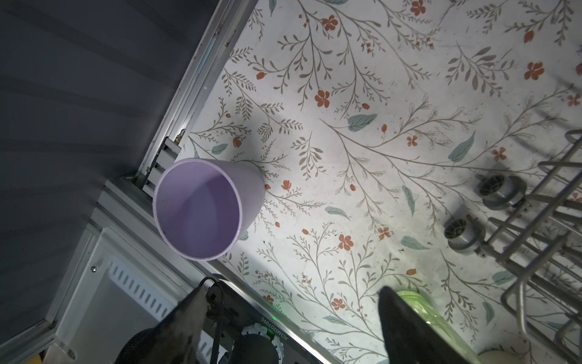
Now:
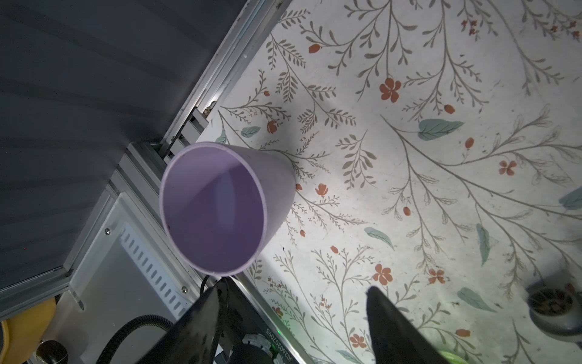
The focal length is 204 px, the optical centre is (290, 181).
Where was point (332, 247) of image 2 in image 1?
[303, 230]
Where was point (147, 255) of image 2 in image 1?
[138, 281]
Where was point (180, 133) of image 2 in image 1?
[155, 162]
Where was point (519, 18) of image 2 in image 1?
[396, 38]
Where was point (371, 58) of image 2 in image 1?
[304, 77]
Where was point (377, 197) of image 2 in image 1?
[329, 182]
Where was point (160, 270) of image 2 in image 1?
[153, 293]
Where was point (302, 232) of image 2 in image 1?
[277, 224]
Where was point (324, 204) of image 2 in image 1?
[290, 196]
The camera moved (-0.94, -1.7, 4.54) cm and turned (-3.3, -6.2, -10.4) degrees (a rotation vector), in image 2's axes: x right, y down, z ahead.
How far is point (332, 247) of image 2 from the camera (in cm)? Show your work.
Match in image 1: (303, 230)
Lens distortion: small
Corrected for the turn = (303, 230) rotated by (3.3, 6.2, 10.4) degrees = (317, 222)
Parallax in y = 222 - 247 = -25 px
Pixels from centre = 222 - 181 = 41 px
Depth = (focal length * move down - pixels from centre * move ahead) / parallax = (204 * (-1.7) - 41 * 4.54) / (-25) = (-346.8 - 186.14) / (-25) = -532.94 / (-25) = 21.3 cm
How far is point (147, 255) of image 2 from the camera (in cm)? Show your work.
Match in image 1: (138, 281)
Lens distortion: small, but non-square pixels can throw off triangulation
Depth by eye ~ 30.0 cm
